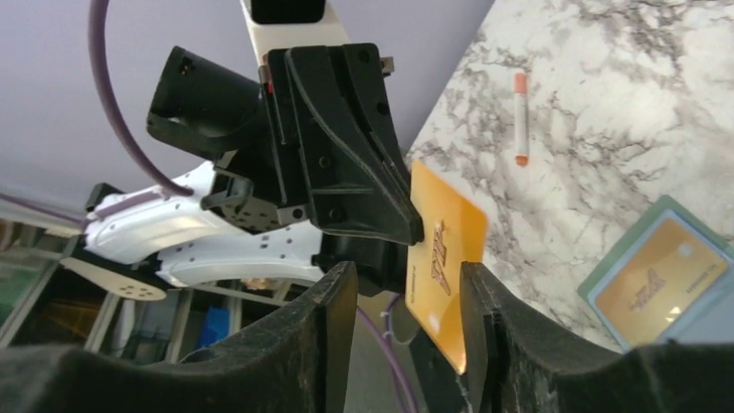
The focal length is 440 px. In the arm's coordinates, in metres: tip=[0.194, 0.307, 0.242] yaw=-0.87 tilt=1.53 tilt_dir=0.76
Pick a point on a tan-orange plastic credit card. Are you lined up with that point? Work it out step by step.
Tan-orange plastic credit card: at (451, 245)
Going straight down, the gripper lands at: (730, 371)
Offset right in the image ≈ -0.006 m
Offset up in the image ≈ 0.021 m
Image right, in the arm's axes = (cos(yaw), sin(yaw)) = (cos(-0.87), sin(-0.87)) = (0.645, -0.764)
Image up, in the arm's axes = (-sin(yaw), cos(yaw)) = (0.764, 0.645)
Move = offset right · image right + offset up · image up = -0.006 · (0.645, -0.764) + 0.021 · (0.764, 0.645) = (0.012, 0.018) m
New position = tip + move = (0.194, 0.307) + (0.012, 0.018) = (0.206, 0.325) m
Length of the move = √(0.012² + 0.018²) = 0.022 m
Lined up (within 0.02 m)? 0.022 ≥ 0.02, so no
